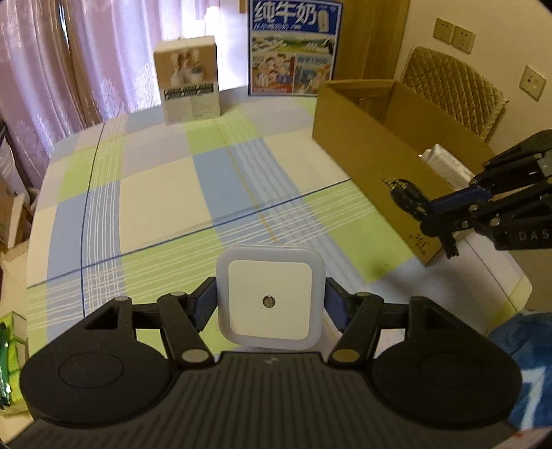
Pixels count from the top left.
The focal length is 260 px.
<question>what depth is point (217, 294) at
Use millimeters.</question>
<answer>Its depth is about 133 millimeters.</answer>
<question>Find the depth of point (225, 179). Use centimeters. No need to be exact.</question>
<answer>Close to 42 centimeters.</answer>
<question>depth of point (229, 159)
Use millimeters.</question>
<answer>It's about 450 millimeters away.</answer>
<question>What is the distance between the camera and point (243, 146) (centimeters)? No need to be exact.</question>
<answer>Roughly 48 centimeters.</answer>
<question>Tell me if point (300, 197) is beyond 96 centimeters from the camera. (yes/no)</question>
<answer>No.</answer>
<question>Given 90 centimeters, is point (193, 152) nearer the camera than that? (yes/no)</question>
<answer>Yes.</answer>
